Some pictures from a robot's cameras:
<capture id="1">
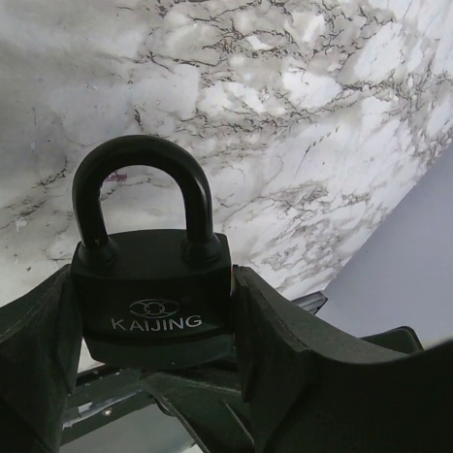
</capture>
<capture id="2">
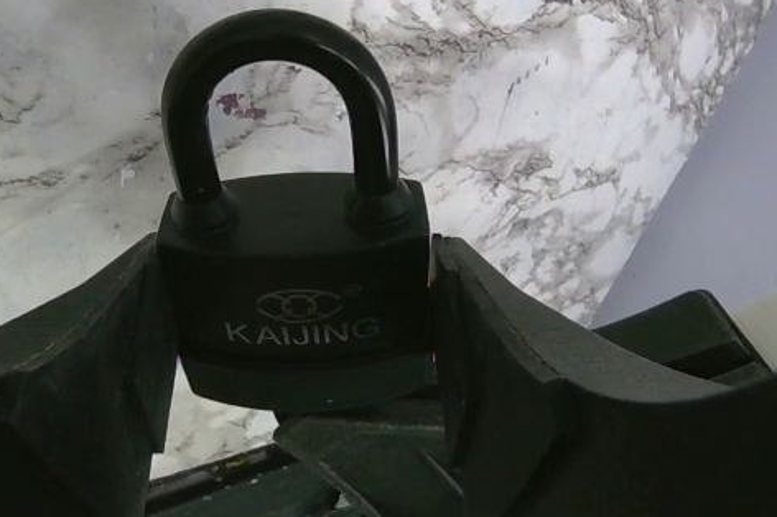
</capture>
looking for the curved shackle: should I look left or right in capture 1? left
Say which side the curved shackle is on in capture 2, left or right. left
